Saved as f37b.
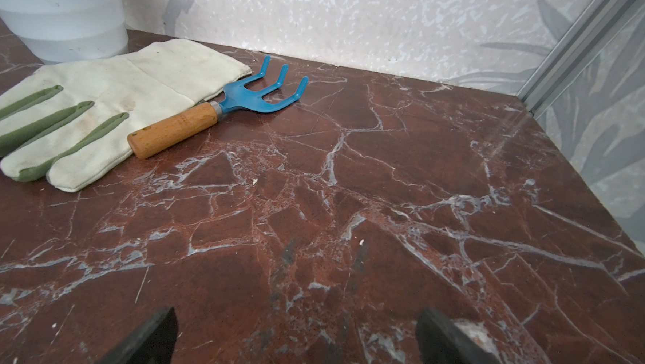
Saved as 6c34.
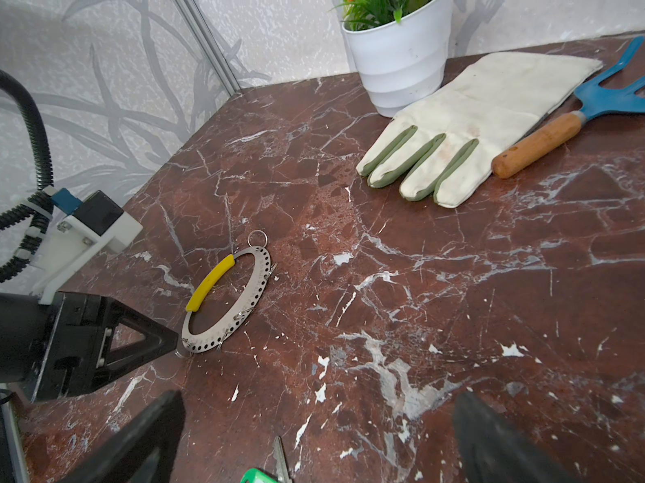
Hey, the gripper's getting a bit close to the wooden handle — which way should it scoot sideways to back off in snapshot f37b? right
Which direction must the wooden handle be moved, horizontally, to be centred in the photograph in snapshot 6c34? left
